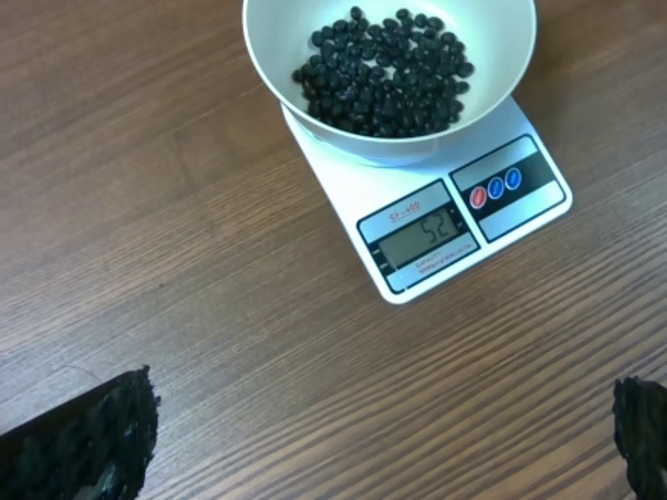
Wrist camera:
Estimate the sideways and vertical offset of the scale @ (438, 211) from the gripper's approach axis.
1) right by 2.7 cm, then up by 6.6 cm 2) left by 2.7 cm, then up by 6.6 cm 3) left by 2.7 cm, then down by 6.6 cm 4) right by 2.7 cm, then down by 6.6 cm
4) right by 2.7 cm, then down by 6.6 cm

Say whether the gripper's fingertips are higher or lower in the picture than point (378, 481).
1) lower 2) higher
2) higher

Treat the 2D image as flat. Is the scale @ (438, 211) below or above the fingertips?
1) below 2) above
2) above

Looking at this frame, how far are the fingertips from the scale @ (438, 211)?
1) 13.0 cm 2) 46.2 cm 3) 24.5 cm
3) 24.5 cm

